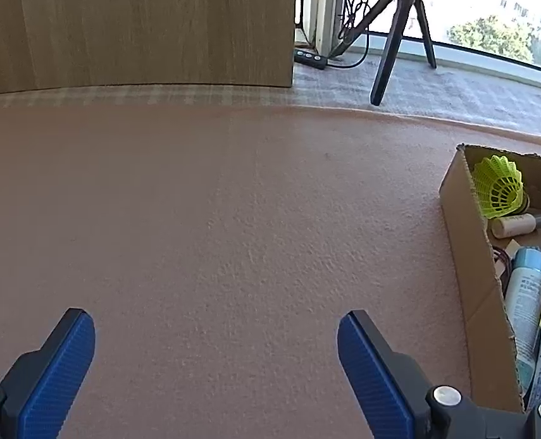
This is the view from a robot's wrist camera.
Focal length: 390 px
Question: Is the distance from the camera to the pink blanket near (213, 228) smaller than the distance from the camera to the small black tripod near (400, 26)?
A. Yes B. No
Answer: A.

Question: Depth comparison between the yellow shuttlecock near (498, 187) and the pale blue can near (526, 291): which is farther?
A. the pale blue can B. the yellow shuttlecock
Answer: B.

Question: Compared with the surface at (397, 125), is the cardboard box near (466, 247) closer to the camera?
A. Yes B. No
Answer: A.

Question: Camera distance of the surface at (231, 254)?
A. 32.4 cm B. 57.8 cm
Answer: A.

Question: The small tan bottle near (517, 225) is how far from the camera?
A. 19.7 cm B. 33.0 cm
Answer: B.

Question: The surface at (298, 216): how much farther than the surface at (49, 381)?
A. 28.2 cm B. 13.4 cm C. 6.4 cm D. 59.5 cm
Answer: A.

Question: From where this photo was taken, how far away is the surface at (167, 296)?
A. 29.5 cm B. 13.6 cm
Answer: A.

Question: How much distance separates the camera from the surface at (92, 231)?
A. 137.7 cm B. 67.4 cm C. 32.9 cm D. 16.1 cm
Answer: C.

